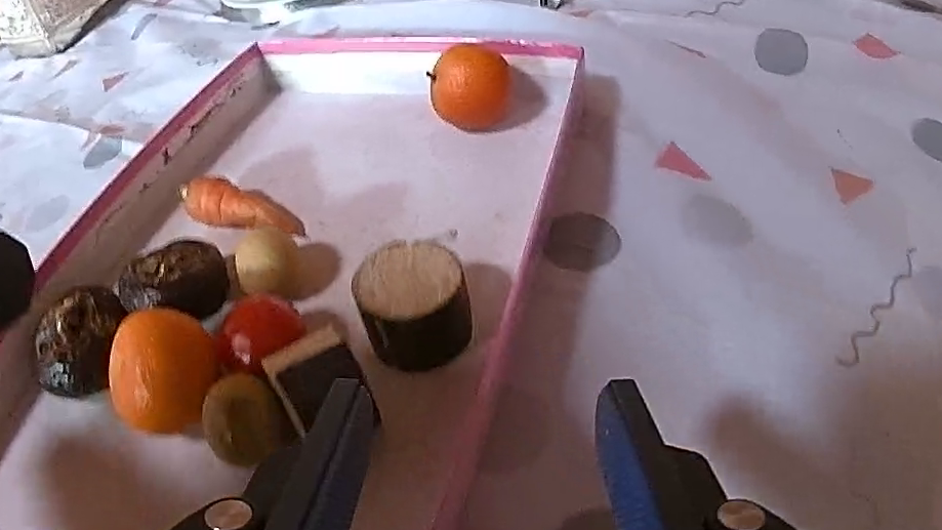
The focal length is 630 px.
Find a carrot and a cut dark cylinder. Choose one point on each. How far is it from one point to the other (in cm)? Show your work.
Carrot: at (238, 205), depth ≈ 24.5 cm
Cut dark cylinder: at (412, 306), depth ≈ 18.0 cm
Offset across the image ≈ 8.6 cm
Depth offset = 24.5 - 18.0 = 6.5 cm
Distance = sqrt(offset across the image^2 + depth offset^2) = sqrt(8.6^2 + 6.5^2) = 10.8 cm
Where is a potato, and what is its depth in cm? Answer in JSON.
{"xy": [267, 261], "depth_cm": 20.7}
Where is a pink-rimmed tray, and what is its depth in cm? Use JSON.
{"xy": [496, 207], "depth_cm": 24.7}
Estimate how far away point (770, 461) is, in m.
0.162
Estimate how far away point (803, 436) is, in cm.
16.7
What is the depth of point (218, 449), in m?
0.163
